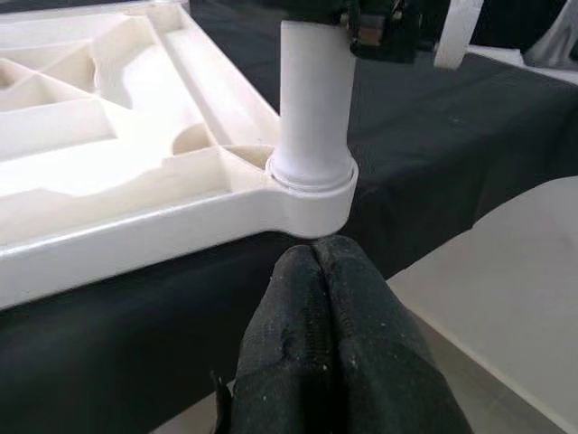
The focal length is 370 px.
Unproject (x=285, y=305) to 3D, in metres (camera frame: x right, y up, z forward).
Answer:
(-0.001, -0.016, 0.068)

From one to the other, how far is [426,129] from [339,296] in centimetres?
29.3

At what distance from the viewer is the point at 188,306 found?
0.20 metres

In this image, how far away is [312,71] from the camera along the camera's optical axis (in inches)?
6.91

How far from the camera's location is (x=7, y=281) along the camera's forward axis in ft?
0.58

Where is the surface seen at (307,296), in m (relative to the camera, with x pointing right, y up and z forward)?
(0.003, -0.015, 0.070)

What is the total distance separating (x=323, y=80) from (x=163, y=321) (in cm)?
15.1

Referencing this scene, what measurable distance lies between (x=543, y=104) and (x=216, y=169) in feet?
1.16

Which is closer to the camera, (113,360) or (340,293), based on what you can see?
(340,293)

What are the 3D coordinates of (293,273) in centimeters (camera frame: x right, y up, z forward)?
(0.0, -1.2, 7.7)

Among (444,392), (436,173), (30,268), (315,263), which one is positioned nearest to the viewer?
(444,392)

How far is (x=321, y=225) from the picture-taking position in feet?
0.73

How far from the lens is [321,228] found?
0.739 feet

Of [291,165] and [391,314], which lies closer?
[391,314]

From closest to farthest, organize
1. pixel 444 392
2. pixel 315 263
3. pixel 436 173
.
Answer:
pixel 444 392
pixel 315 263
pixel 436 173

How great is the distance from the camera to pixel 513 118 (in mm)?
353

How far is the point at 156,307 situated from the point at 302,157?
0.376 feet

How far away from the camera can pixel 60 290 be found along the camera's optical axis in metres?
0.19

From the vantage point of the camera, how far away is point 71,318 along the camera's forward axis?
188mm

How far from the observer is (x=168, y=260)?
21.1 centimetres

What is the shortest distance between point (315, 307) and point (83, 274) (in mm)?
170

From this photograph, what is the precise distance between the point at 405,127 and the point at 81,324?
285 mm
